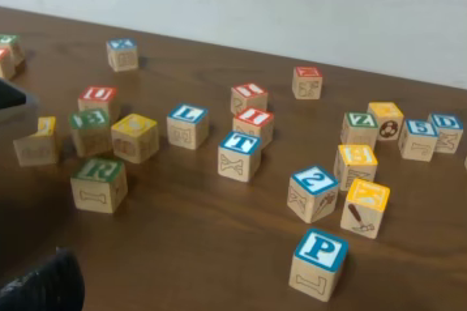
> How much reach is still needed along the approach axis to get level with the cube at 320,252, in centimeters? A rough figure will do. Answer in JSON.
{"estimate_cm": 15}
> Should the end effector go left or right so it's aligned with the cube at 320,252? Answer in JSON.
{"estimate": "right"}
